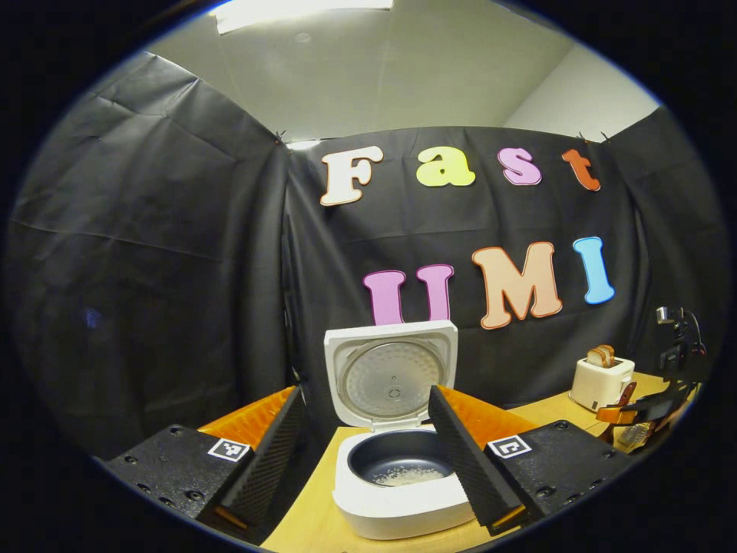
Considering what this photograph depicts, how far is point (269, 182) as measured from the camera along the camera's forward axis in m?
0.851

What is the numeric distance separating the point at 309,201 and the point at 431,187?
0.495m

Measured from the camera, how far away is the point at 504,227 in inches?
29.48

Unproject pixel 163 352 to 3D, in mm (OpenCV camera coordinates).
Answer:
(-401, 168, 334)

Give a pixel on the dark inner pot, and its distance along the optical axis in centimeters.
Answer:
(400, 455), 36.6 centimeters

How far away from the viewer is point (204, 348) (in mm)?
455

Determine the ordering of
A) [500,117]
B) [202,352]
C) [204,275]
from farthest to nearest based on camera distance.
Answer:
1. [500,117]
2. [204,275]
3. [202,352]

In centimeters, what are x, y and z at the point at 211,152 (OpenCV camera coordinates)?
(-44.5, -40.4, 50.8)

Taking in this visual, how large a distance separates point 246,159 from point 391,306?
30.70 inches

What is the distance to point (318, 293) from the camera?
83.6 cm

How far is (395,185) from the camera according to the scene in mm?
886

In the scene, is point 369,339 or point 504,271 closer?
point 369,339

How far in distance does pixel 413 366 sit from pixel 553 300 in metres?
0.637

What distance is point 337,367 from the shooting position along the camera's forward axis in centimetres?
38.9

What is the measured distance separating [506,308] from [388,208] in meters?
0.578

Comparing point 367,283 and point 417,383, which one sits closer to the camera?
point 417,383

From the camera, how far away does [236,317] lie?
1.969ft

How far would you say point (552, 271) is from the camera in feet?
2.267
